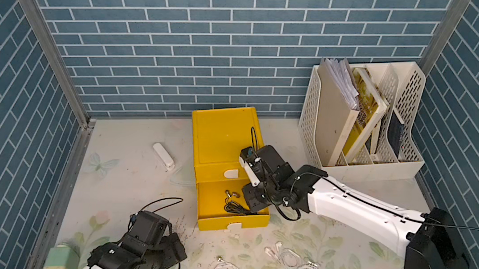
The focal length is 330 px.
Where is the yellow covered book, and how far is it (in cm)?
(371, 108), 91.7 cm
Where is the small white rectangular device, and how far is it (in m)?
(166, 157), 1.084 m
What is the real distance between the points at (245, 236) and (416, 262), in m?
0.54
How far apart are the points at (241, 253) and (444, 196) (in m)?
0.66
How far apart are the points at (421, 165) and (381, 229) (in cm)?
64.5
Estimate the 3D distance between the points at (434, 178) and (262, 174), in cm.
71.6
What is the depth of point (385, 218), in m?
0.50
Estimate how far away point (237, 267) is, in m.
0.88
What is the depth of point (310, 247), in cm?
91.9
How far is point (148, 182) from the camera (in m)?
1.06
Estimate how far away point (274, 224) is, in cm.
96.4
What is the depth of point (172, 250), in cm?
74.0
